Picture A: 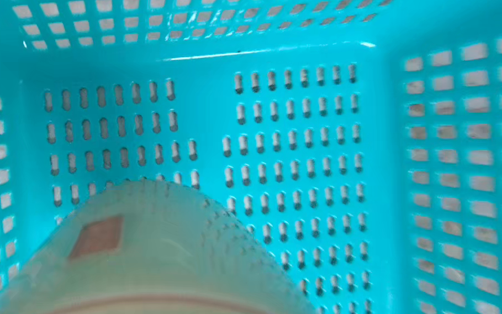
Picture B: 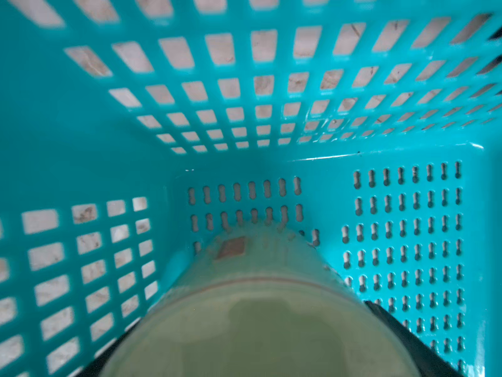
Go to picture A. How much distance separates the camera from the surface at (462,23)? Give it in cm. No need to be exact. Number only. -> 18
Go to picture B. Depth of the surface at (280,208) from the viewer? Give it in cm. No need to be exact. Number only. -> 13
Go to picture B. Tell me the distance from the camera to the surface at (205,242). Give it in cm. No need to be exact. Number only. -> 13
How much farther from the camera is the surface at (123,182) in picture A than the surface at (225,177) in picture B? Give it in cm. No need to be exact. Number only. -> 5
